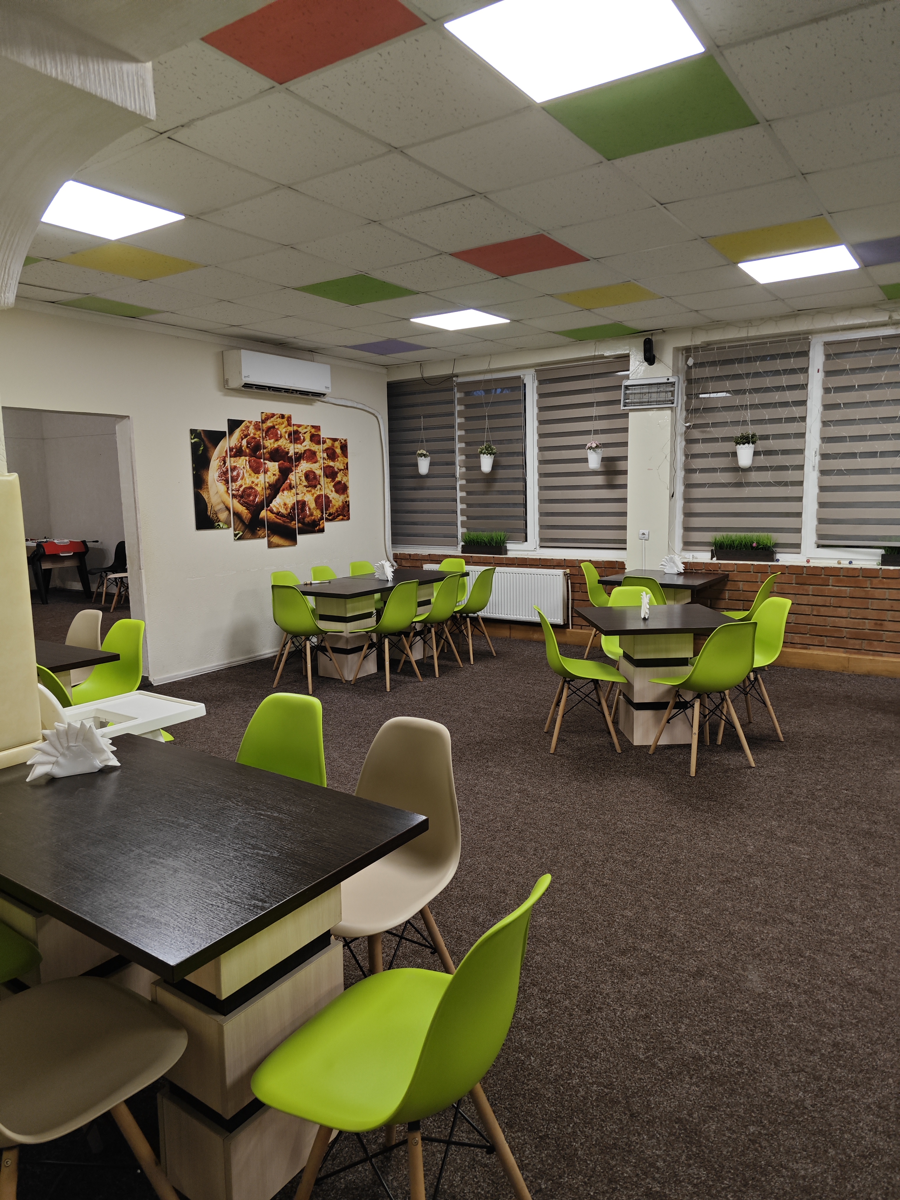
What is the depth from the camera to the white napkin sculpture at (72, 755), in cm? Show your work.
Opposite edges: (27, 761), (114, 748)
Real span parallel to the image plane ≈ 24.4 cm
Apparent span = sqrt((114 - 27)^2 + (761 - 748)^2) = 88 px
Focal length ≈ 800 px
Distance from the camera = focal length * real span / apparent span = 800 * 24.4 / 88 = 221.8 cm
